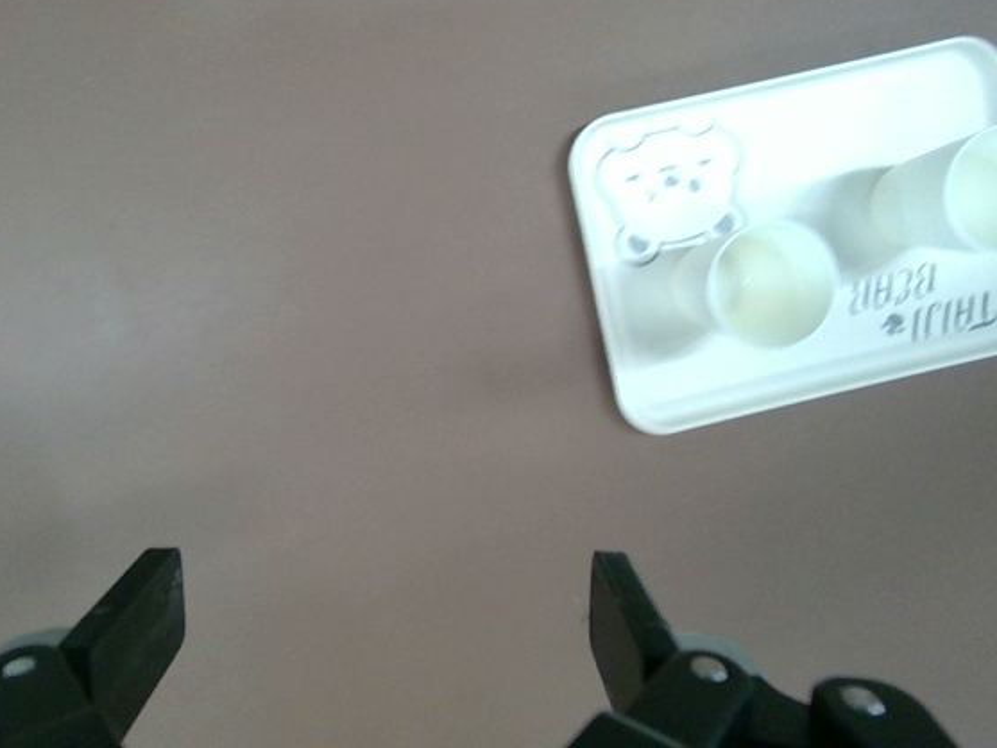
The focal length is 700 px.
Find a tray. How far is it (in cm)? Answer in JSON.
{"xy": [795, 147], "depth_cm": 48.1}
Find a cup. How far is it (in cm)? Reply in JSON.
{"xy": [759, 283], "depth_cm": 48.3}
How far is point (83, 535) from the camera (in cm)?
48.3
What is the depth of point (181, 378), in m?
0.478
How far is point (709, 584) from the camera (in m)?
0.501
